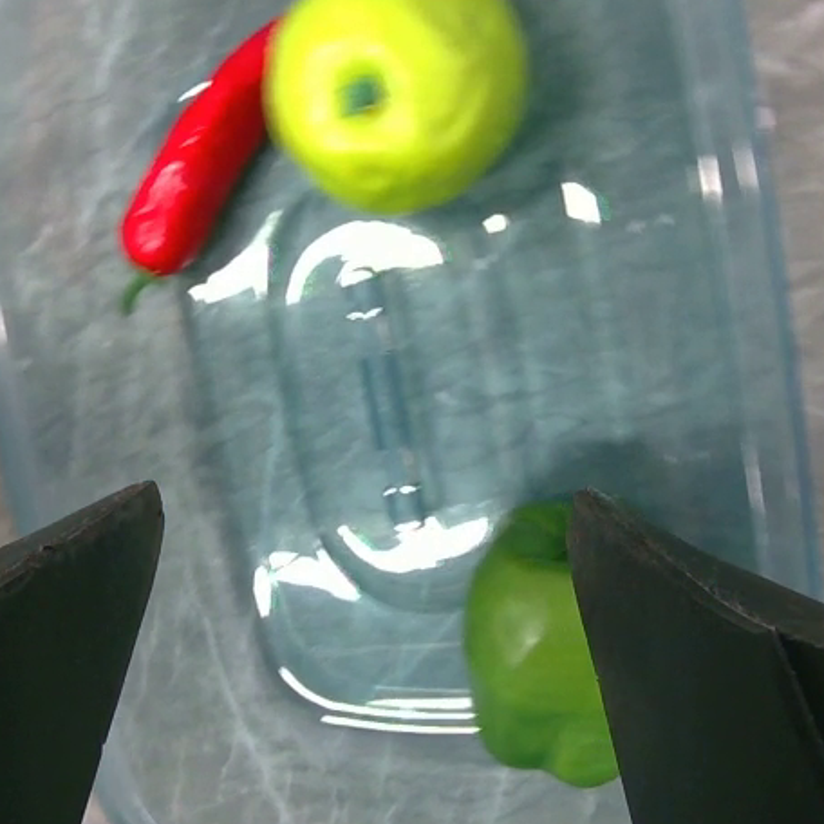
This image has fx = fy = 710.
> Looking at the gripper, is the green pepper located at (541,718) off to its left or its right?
right
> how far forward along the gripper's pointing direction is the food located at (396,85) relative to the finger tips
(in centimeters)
11 centimeters
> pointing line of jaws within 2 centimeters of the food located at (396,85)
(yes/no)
no
